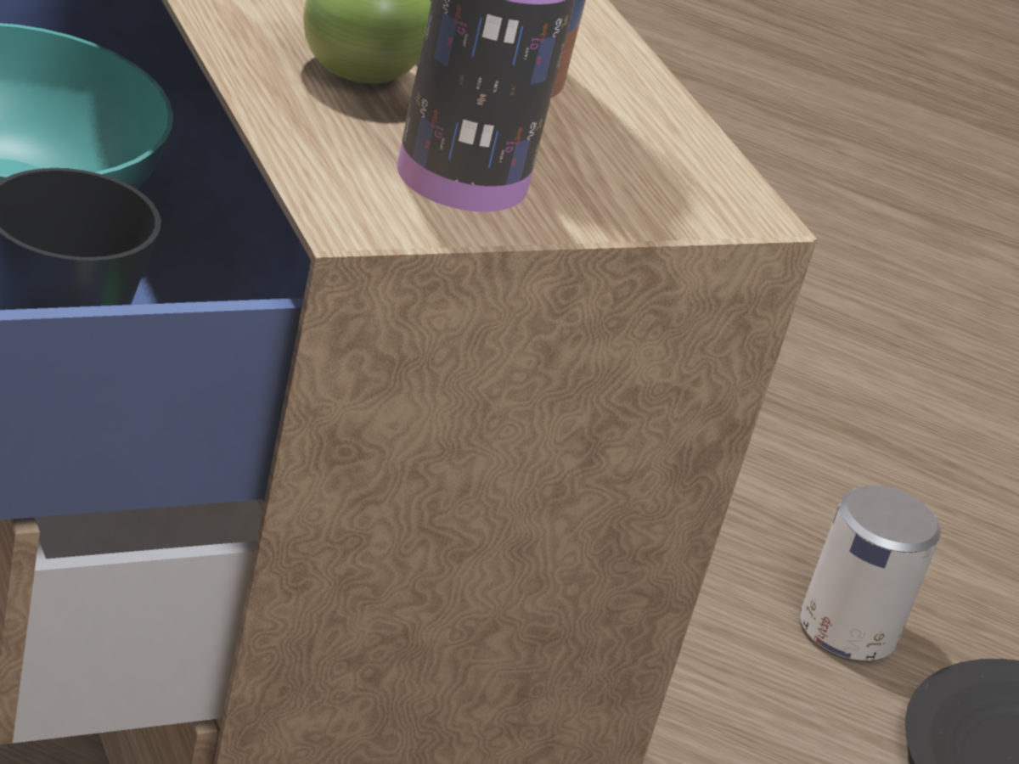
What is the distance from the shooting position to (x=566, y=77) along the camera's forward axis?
51.66 inches

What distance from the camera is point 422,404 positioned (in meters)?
1.177

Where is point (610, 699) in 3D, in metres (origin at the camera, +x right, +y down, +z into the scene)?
(0.059, 0.187, 1.372)

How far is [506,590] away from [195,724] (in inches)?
7.25

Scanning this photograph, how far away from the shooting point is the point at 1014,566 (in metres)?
1.826

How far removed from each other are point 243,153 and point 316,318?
1.230 ft

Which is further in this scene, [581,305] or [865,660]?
[865,660]

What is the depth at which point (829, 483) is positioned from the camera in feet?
6.125

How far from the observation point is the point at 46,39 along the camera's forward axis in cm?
140.5

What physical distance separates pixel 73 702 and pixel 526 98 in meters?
0.395

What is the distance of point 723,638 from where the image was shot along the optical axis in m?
1.674

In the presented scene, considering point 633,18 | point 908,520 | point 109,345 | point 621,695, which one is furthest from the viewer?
point 633,18

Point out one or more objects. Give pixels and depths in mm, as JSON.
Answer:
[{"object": "can", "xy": [869, 573], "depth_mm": 1638}]

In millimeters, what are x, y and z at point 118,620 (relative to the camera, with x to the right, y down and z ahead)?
(-201, 123, 1199)

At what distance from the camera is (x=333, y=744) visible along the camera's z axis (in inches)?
51.30

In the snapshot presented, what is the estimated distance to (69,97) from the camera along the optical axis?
1.411 m

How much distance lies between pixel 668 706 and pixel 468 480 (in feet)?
1.430

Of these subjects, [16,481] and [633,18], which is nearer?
[16,481]
